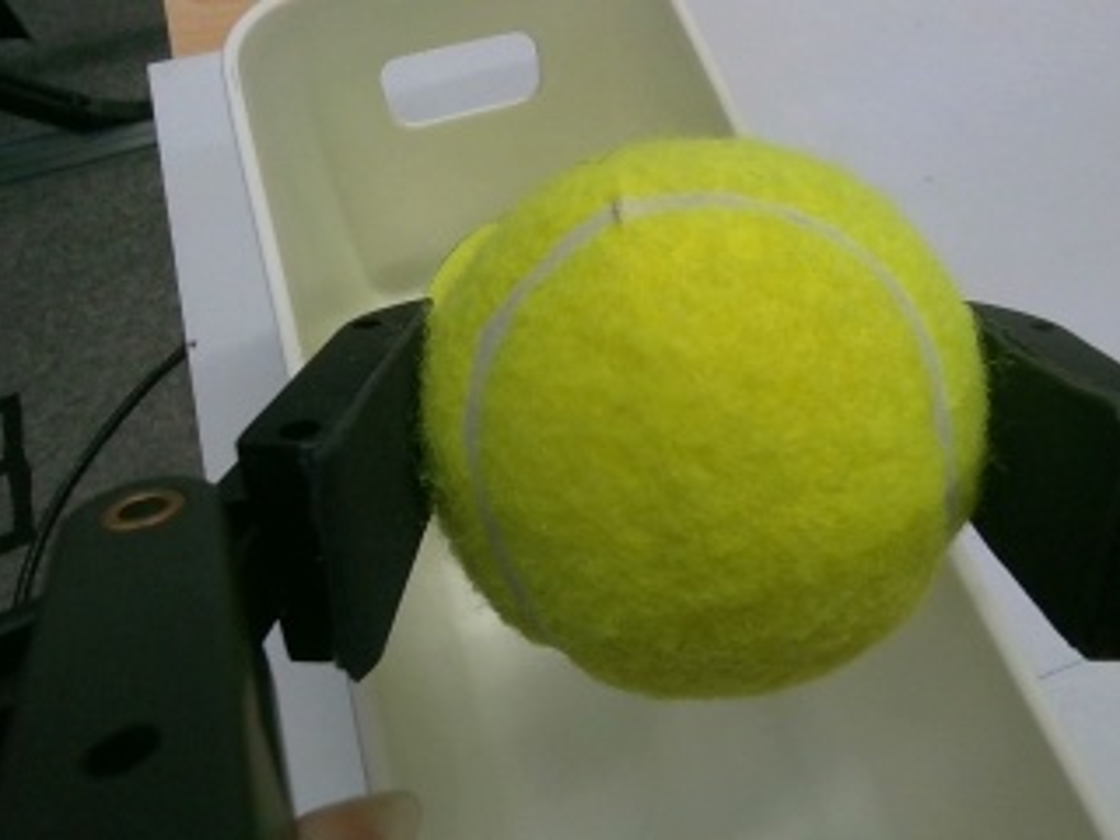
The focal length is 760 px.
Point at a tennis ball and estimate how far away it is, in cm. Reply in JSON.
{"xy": [701, 369], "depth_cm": 7.7}
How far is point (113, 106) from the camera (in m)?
1.121
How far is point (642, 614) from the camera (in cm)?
8.3
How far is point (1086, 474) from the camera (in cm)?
8.2
